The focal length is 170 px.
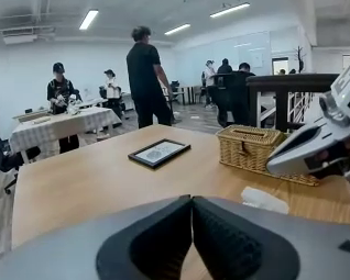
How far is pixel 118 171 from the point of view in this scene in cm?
59.3

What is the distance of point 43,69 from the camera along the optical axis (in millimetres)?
4482

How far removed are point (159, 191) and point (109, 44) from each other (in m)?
6.898

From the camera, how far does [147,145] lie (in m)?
0.794

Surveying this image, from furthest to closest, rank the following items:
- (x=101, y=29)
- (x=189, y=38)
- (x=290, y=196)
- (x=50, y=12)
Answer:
(x=189, y=38) > (x=101, y=29) > (x=50, y=12) > (x=290, y=196)

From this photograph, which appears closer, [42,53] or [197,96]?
[42,53]

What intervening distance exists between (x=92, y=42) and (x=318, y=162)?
703.9 cm

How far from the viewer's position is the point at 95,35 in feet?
16.404

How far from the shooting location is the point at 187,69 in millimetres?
6335

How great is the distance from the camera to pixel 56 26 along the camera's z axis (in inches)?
151.78

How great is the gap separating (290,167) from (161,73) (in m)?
2.084

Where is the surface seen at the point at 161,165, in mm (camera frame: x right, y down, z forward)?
(-50, 92, 605)

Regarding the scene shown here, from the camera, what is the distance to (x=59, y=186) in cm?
52.0

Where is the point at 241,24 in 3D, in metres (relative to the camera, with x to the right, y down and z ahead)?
(2.259, -3.938, 4.580)

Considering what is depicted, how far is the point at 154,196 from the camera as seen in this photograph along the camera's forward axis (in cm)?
44.6

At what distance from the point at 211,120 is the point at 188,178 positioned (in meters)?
4.031

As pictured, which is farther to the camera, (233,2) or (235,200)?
(233,2)
